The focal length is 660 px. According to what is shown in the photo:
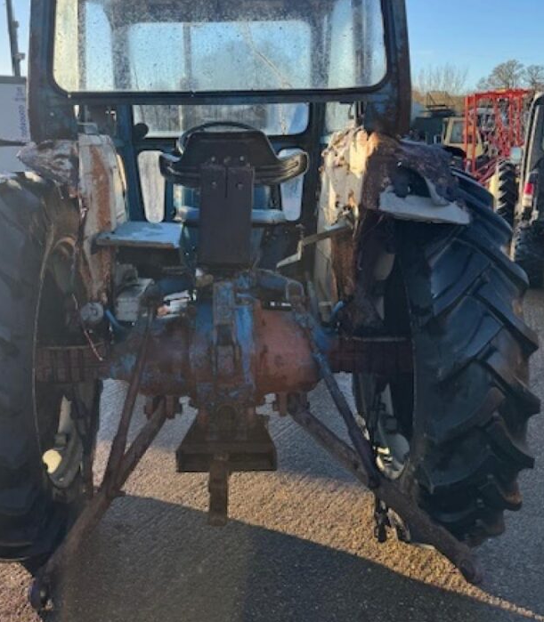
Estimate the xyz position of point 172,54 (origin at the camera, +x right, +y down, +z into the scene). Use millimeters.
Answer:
(-419, -1080, 2695)

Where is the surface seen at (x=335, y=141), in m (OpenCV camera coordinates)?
(0.28, -0.75, 2.87)

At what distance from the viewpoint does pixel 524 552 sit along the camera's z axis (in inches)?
112

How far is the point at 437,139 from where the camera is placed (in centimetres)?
370

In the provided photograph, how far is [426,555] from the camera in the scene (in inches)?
110

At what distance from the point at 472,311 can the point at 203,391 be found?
889 millimetres

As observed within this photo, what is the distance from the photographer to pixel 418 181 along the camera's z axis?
2093 millimetres

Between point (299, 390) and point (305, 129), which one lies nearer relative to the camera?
point (299, 390)

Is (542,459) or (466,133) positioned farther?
(466,133)

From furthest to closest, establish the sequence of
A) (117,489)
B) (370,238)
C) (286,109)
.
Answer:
(286,109) → (370,238) → (117,489)

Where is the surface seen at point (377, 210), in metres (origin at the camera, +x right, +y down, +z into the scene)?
(0.33, -0.32, 2.10)

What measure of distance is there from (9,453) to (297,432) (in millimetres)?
2057

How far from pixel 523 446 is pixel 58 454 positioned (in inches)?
71.3

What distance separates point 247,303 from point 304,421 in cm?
43

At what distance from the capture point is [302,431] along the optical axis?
3925 mm

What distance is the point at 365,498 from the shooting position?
10.4 ft

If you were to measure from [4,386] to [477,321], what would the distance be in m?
1.46

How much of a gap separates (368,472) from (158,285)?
1.23 metres

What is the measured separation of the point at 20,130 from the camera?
445 inches

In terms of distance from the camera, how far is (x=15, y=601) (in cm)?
254

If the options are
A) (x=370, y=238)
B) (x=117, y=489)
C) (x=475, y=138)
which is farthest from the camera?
(x=475, y=138)

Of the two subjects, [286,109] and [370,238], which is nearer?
[370,238]

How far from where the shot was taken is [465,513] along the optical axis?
2218 millimetres
